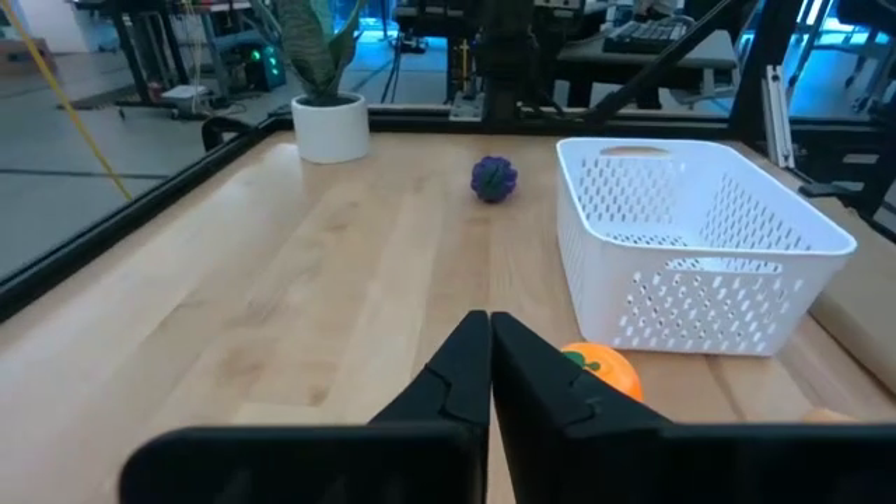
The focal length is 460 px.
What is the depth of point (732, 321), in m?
0.27
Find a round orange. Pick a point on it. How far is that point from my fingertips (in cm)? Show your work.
Where the fingertips would meet: pixel (493, 335), depth ≈ 11.0 cm
Round orange: pixel (592, 356), depth ≈ 23.6 cm
Forward = object depth − fingertip depth = 23.6 − 11.0 = 12.6 cm
Right of the fingertips ≈ 6.3 cm
Down from the fingertips ≈ 3.3 cm
Total distance = √(forward² + right² + down²) = √(12.6² + 6.3² + 3.3²) = 14.5 cm
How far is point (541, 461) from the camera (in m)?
0.07
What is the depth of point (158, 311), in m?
0.34
